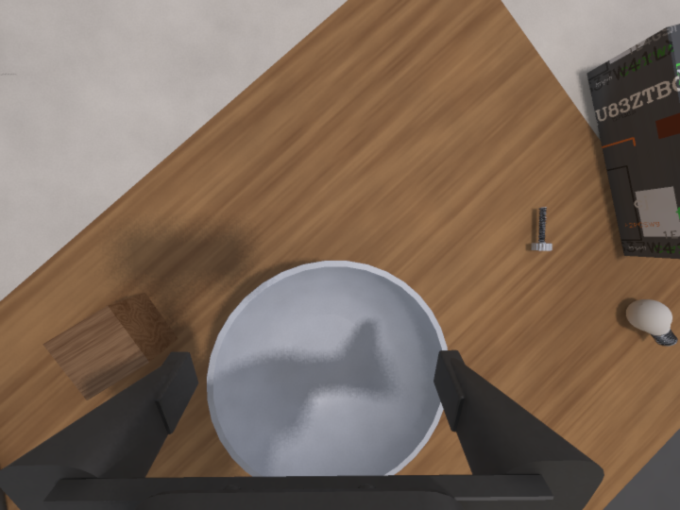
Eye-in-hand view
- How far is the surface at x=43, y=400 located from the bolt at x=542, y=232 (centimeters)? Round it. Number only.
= 34
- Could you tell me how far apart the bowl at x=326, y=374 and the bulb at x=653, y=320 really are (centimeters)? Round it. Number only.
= 23
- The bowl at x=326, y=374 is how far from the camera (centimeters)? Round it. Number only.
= 19
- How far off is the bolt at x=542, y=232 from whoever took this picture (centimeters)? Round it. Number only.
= 20
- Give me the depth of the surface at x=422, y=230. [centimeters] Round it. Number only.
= 20
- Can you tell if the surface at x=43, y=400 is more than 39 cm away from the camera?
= No.
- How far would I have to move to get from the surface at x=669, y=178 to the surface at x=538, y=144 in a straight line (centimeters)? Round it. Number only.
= 7
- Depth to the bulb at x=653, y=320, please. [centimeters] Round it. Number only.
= 20
